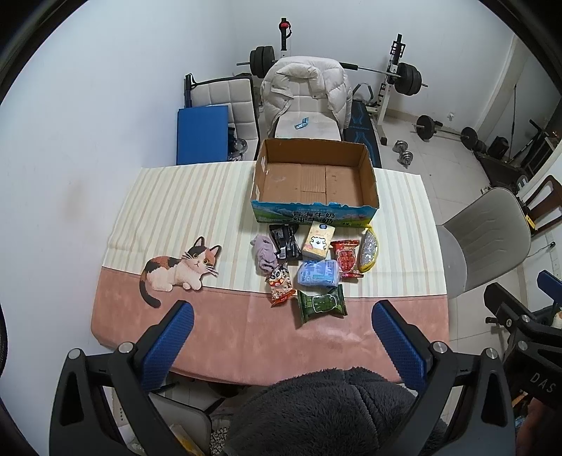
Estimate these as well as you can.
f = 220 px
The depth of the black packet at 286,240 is 0.58 m.
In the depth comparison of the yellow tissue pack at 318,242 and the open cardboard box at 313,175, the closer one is the yellow tissue pack.
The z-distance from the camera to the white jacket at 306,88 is 1.19 m.
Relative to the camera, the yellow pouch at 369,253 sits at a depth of 0.55 m.
